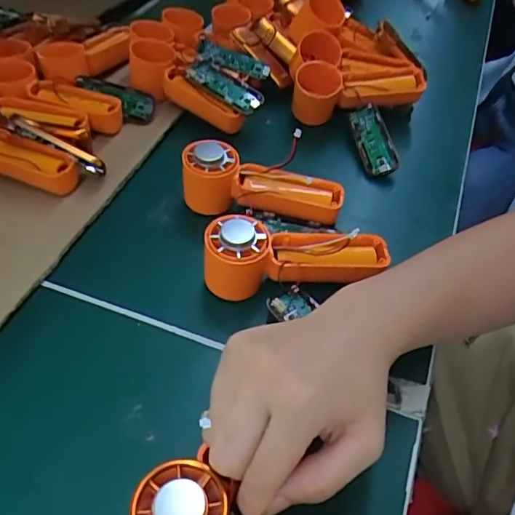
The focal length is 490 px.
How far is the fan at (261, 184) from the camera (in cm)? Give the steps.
Opposite edges: (182, 175), (344, 188)
True span ≈ 12.9 cm
Apparent span = √((344 - 182)² + (188 - 175)²) = 163 px
Depth = focal length × true span / apparent span = 490 × 12.9 / 163 = 38.8 cm
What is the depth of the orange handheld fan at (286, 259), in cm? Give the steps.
Opposite edges: (203, 257), (390, 257)
True span ≈ 13.1 cm
Apparent span = 390 - 203 = 187 px
Depth = focal length × true span / apparent span = 490 × 13.1 / 187 = 34.3 cm
